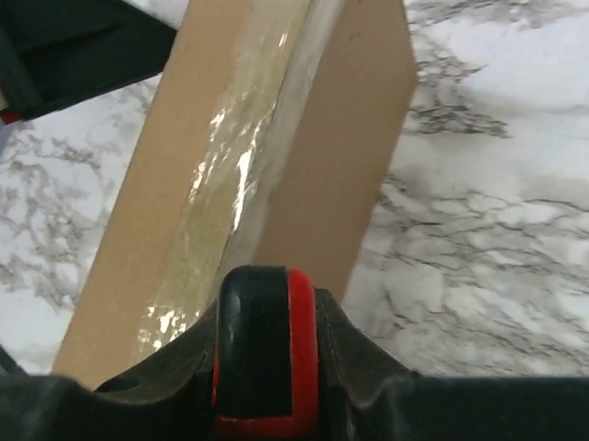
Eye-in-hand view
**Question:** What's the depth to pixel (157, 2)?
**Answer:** Maybe 50.5 centimetres.

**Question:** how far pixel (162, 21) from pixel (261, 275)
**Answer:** It's about 16.4 centimetres.

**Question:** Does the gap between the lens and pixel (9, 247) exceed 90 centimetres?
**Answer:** No

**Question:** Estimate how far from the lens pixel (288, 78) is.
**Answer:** I'd estimate 17.0 centimetres.

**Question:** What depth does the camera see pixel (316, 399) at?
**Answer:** Somewhere near 8.3 centimetres.

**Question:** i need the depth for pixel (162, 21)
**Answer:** 20.8 centimetres or so.

